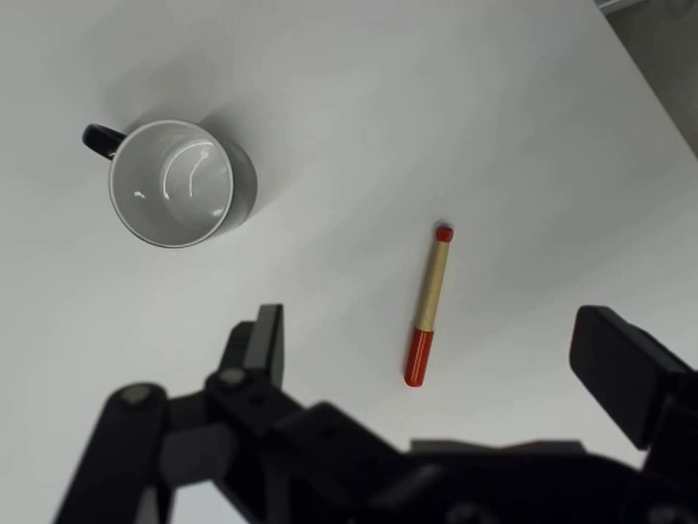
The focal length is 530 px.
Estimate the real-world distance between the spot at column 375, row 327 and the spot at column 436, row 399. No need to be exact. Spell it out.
eight centimetres

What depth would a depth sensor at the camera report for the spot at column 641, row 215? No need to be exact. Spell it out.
forty-four centimetres

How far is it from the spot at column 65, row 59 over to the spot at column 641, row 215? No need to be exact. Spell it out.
forty-eight centimetres

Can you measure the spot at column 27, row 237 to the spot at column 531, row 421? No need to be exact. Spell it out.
forty-six centimetres

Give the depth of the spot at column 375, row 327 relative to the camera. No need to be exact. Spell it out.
forty-five centimetres

